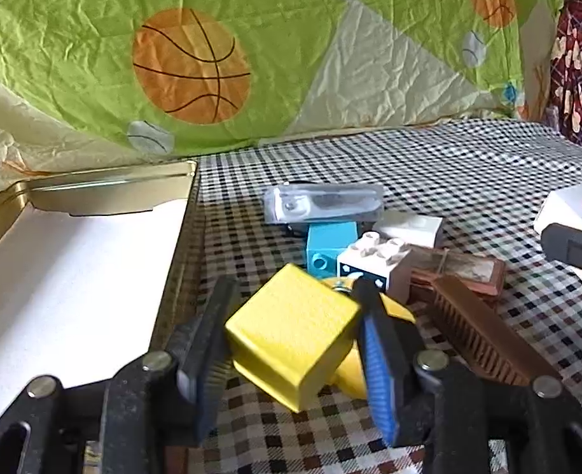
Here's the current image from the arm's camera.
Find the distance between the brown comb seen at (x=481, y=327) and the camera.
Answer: 16.4 centimetres
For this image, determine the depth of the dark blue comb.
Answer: dark blue comb not found
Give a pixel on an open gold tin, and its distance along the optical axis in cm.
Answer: (x=7, y=288), 23.0 centimetres
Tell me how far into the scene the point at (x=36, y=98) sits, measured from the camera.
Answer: 40.6 centimetres
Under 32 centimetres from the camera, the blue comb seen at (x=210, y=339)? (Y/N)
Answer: no blue comb in view
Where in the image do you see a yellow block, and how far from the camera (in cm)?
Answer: (x=293, y=336), 9.4 centimetres
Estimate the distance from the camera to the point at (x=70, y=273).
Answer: 25.5 centimetres
